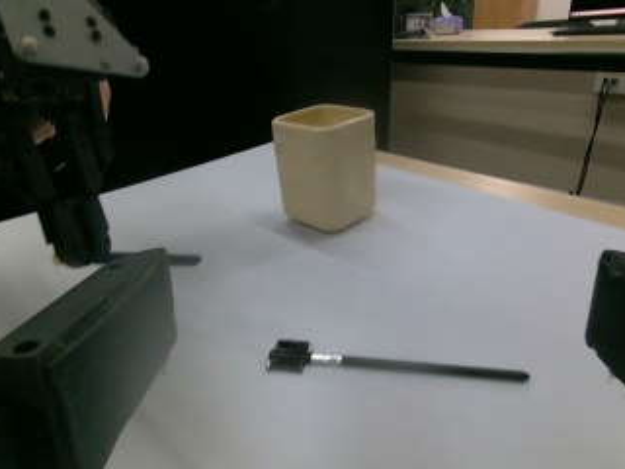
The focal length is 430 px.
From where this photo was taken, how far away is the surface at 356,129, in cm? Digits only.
39.6
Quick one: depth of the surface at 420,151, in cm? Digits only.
175.4
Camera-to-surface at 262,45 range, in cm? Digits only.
102.2
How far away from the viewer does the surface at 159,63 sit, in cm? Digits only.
87.6
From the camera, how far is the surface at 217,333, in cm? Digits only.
31.6
